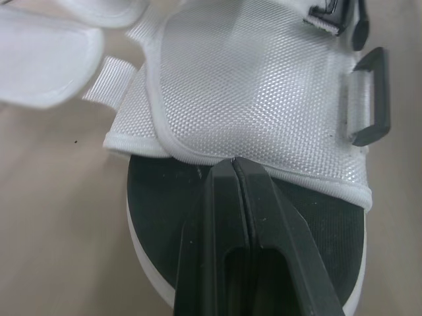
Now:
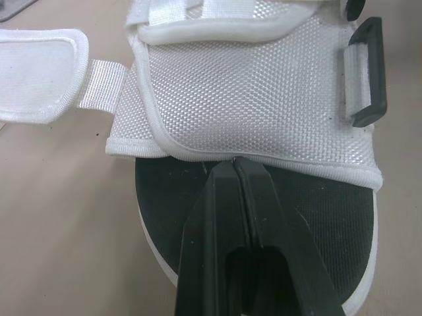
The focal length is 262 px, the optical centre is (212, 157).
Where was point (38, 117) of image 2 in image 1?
moved
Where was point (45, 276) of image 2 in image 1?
[10, 297]
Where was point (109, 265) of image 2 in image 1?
[83, 282]
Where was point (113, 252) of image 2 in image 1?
[89, 268]
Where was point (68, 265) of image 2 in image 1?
[37, 284]
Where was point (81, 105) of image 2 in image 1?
moved
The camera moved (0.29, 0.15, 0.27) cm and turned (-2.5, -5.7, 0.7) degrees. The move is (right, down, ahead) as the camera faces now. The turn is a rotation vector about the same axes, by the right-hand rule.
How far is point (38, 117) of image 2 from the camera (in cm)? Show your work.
In image 1: it moved, so can't triangulate
Depth by eye ≈ 11.1 cm
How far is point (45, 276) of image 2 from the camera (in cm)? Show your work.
In image 1: (10, 297)
Lens distortion: small
With the camera's turn undone = (10, 297) rotated by (2.5, 5.7, -0.7) degrees = (54, 276)
Shift in x = 54 - 45 = 9 px, too small to triangulate
Depth by eye ≈ 12.8 cm
